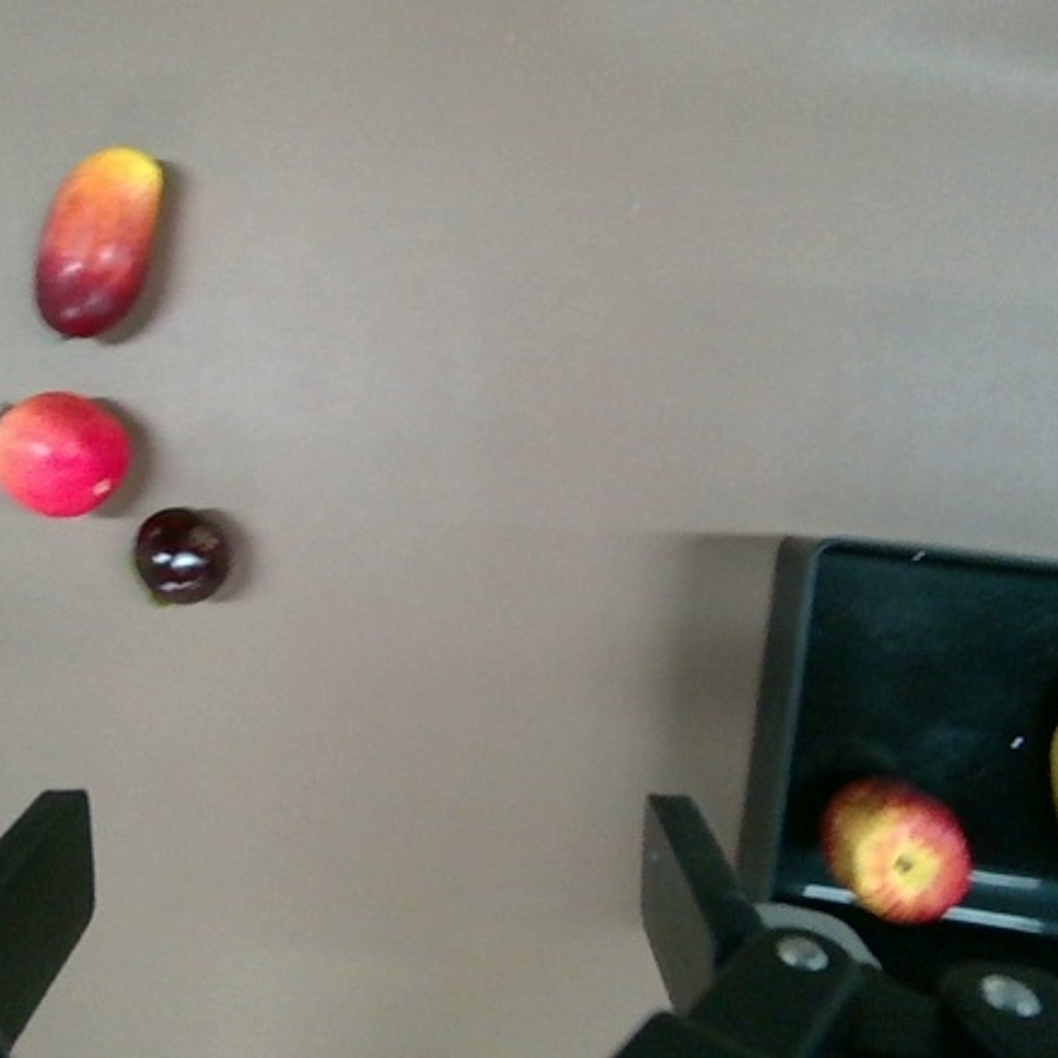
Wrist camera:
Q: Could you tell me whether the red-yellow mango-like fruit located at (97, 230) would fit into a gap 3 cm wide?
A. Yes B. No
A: B. No
